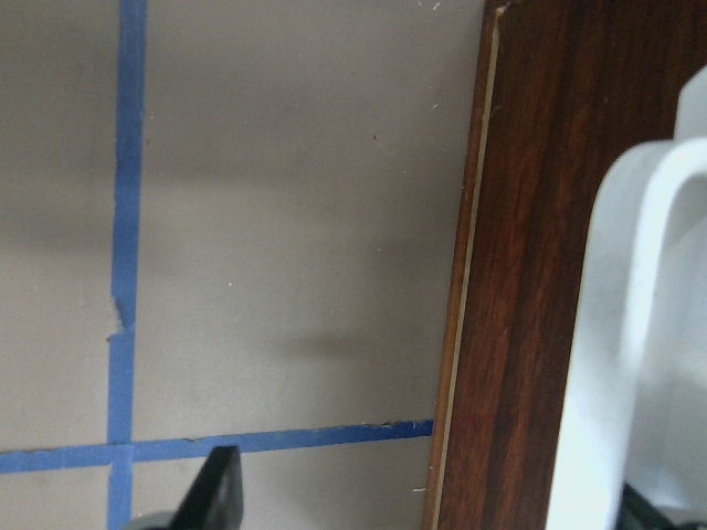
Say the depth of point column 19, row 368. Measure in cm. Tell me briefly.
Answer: From the lens, point column 19, row 368 is about 20.6cm away.
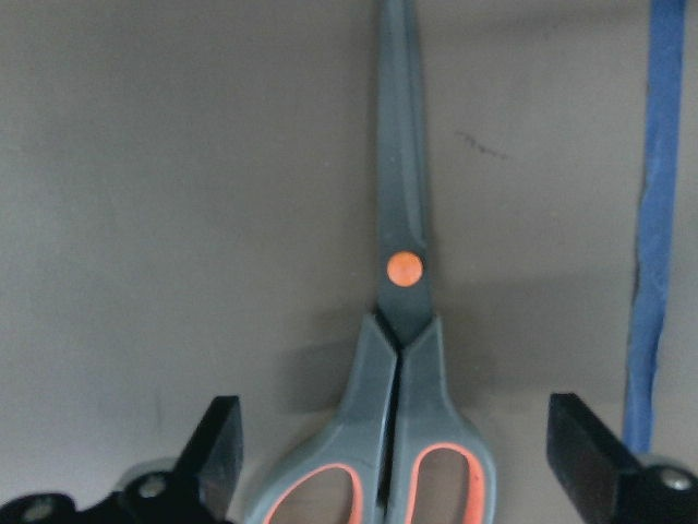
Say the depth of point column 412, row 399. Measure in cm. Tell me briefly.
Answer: From the lens, point column 412, row 399 is about 16.1cm away.
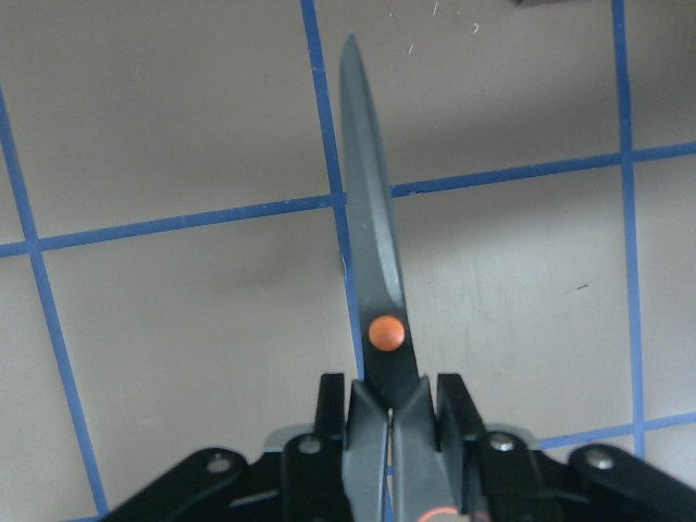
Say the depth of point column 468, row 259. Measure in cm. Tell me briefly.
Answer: From the lens, point column 468, row 259 is about 41.8cm away.
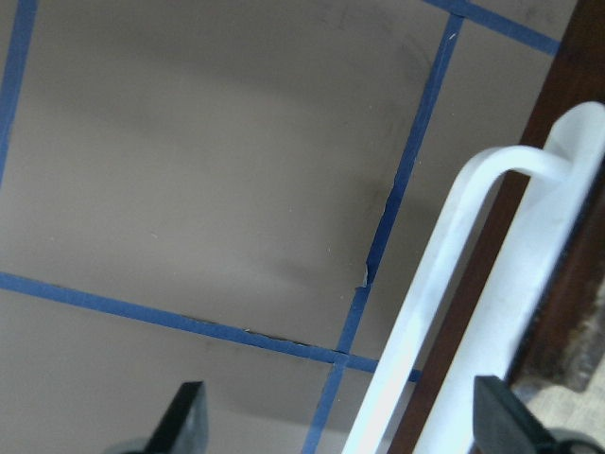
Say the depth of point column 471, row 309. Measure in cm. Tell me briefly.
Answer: From the lens, point column 471, row 309 is about 18.7cm away.
